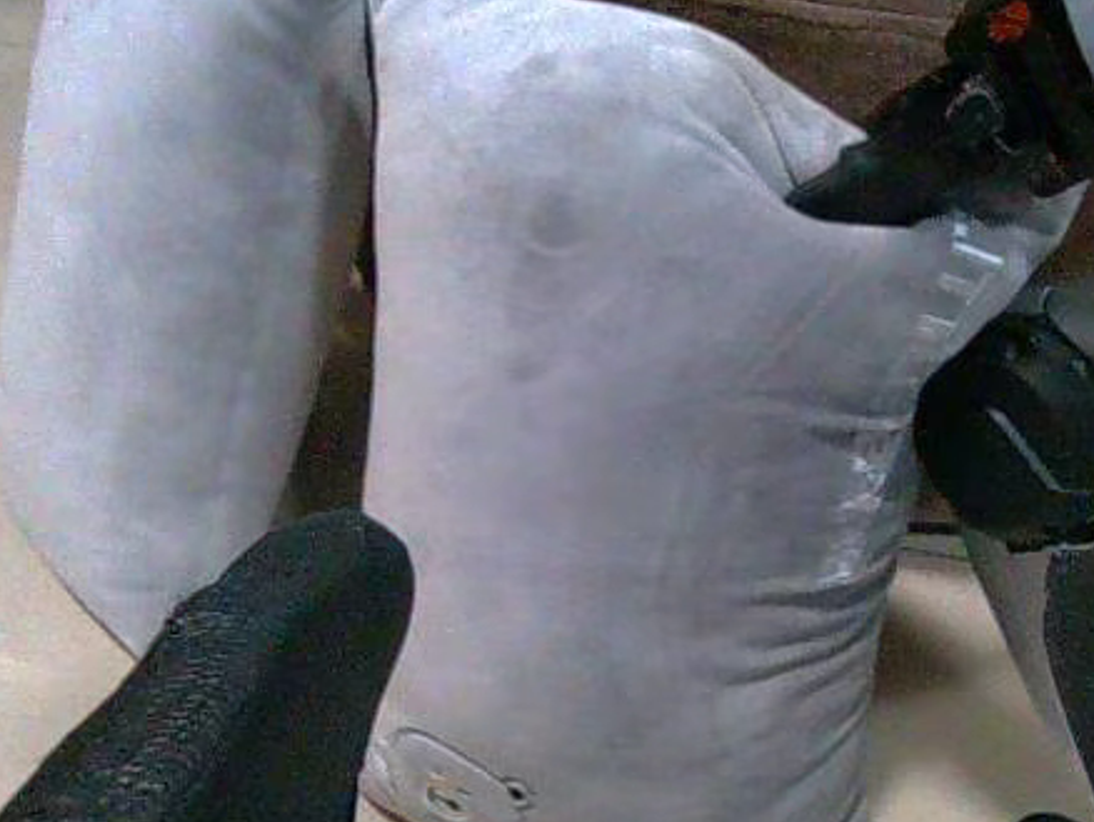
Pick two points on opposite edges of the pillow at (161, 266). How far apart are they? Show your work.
Real span ≈ 18.0 cm
Endpoints: (10, 247), (340, 289)
Span in the image = sqrt((340 - 10)^2 + (289 - 247)^2) = 333 px
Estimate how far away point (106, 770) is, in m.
0.06
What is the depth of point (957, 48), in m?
0.31
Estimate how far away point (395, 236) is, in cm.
41.5
